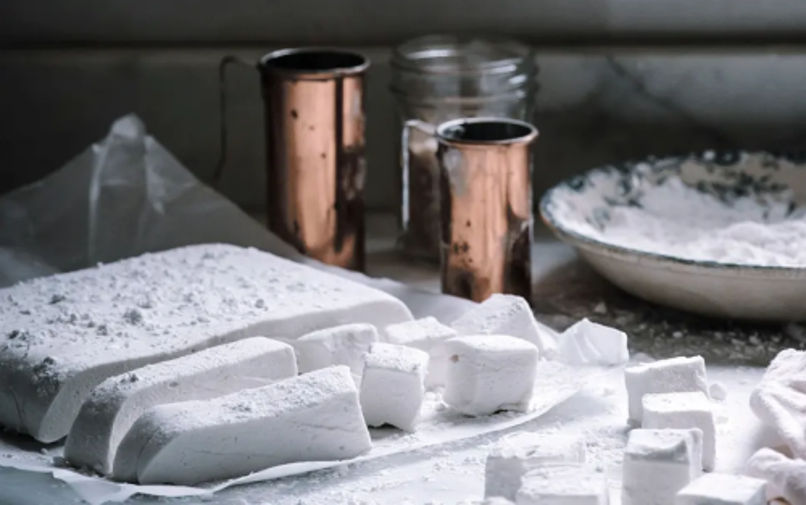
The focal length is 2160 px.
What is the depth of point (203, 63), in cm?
127.8
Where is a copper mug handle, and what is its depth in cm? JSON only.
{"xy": [224, 113], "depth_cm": 127.8}
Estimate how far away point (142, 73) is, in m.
1.280
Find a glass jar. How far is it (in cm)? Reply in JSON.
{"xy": [445, 99], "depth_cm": 116.4}
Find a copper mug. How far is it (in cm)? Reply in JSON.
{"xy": [313, 150], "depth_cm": 115.7}
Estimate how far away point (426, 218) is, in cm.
118.3
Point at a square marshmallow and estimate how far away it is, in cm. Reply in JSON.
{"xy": [506, 323], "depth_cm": 102.3}
